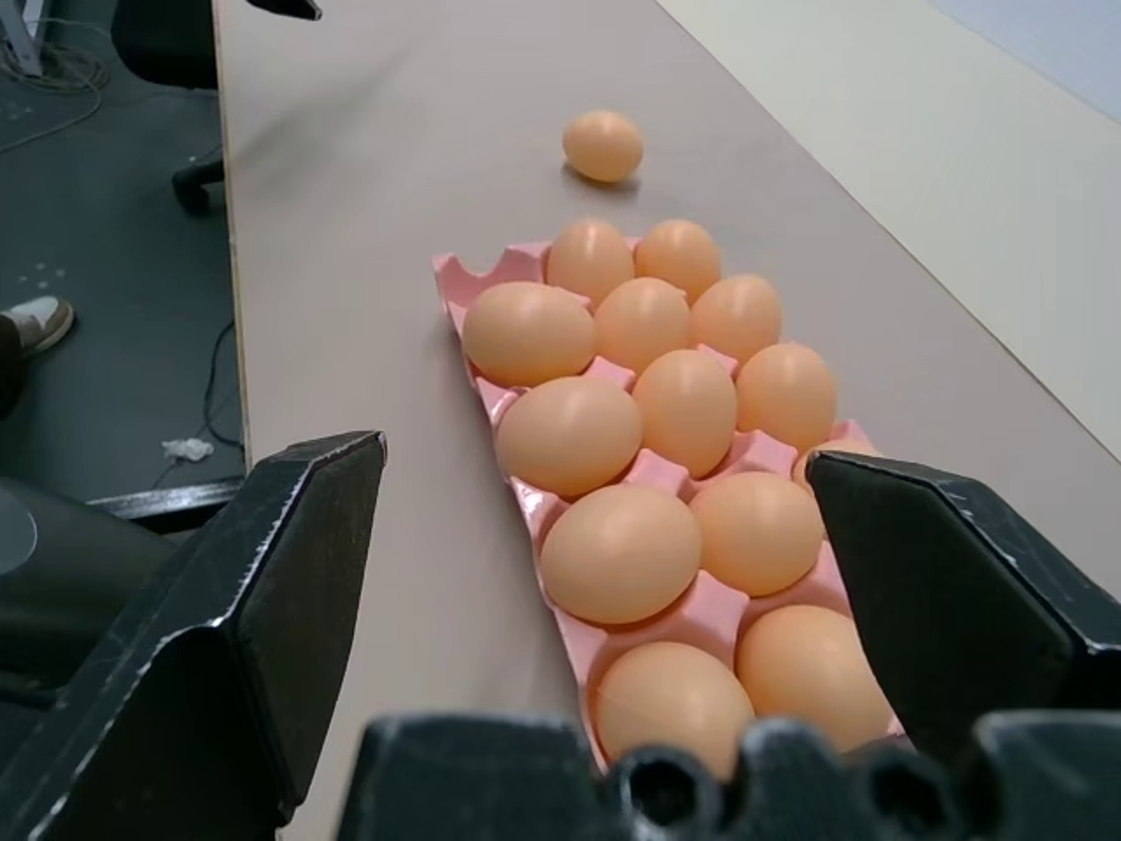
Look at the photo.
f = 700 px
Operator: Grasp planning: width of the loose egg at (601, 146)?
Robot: 4.7 cm
